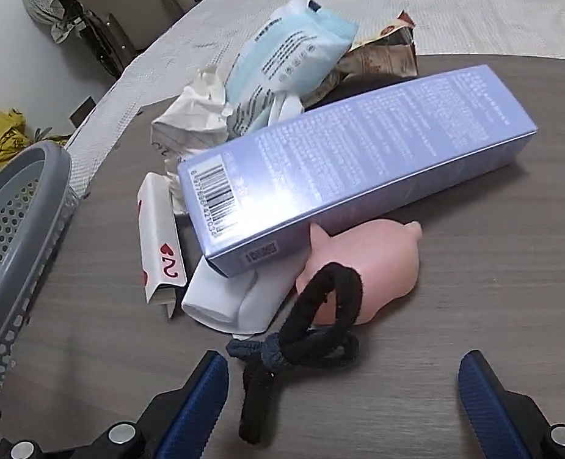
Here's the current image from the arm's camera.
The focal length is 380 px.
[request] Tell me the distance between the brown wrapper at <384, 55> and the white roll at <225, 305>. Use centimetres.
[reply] I'd say 18.0 centimeters.
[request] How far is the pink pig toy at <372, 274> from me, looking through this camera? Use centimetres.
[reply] Roughly 12.6 centimeters from the viewpoint.
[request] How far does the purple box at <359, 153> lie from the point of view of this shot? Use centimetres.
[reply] The purple box at <359, 153> sits about 13.9 centimeters away.
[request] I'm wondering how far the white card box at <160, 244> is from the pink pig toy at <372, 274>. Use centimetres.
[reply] ~10.1 centimeters
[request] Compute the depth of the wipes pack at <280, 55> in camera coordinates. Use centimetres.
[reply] Somewhere near 18.5 centimeters.
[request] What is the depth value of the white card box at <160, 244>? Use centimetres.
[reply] Looks like 17.3 centimeters.
